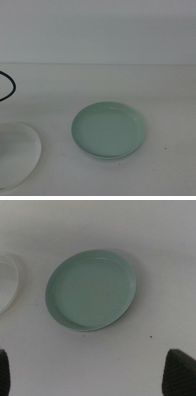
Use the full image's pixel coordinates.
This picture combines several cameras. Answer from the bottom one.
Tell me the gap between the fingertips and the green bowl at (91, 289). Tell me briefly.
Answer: Around 0.412 metres, I'd say.
